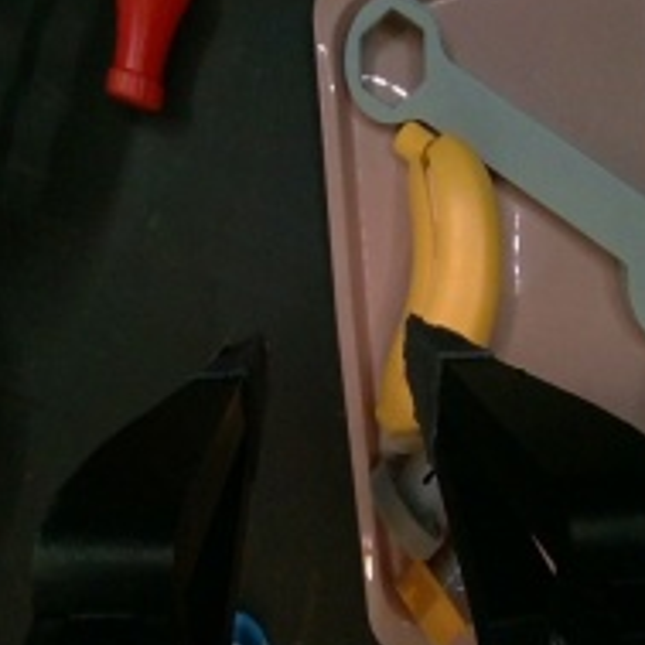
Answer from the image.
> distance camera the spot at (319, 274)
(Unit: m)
0.224
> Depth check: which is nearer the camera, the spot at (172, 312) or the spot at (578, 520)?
spot at (578, 520)
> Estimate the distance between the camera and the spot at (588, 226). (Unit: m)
0.206
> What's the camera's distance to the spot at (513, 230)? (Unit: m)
0.217
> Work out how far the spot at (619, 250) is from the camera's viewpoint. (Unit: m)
0.206
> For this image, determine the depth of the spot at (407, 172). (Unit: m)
0.217
